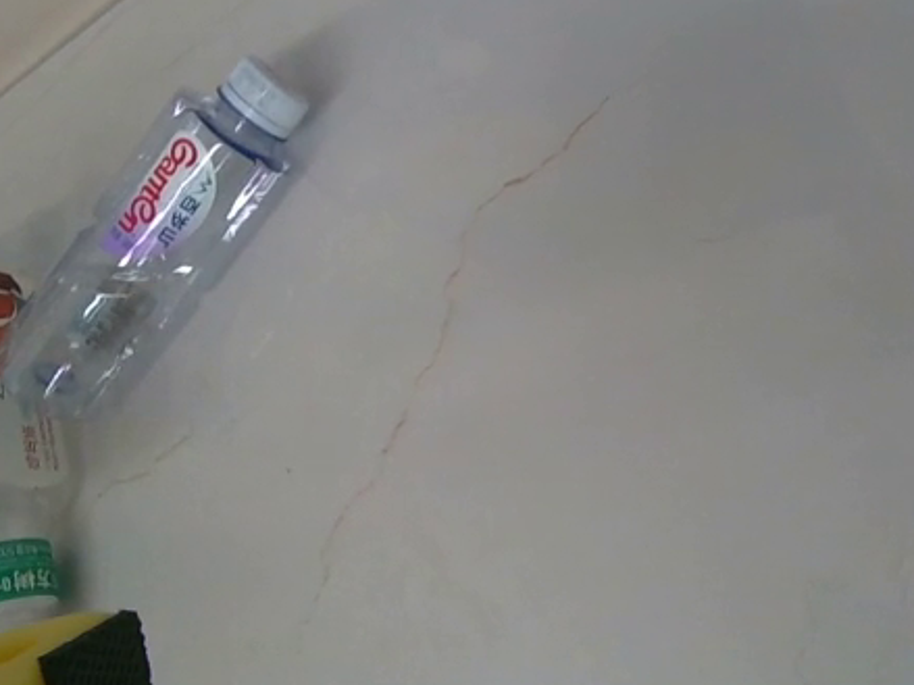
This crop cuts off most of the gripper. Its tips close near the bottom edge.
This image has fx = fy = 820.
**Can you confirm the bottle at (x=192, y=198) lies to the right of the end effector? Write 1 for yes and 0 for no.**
0

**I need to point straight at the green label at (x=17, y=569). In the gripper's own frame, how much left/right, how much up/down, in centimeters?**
Move 23.2 centimeters to the left and 17.0 centimeters down.

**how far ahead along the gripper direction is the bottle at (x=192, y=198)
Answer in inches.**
The bottle at (x=192, y=198) is 9.9 inches ahead.

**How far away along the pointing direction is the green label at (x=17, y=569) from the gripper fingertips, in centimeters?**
I'd say 21.0 centimeters.

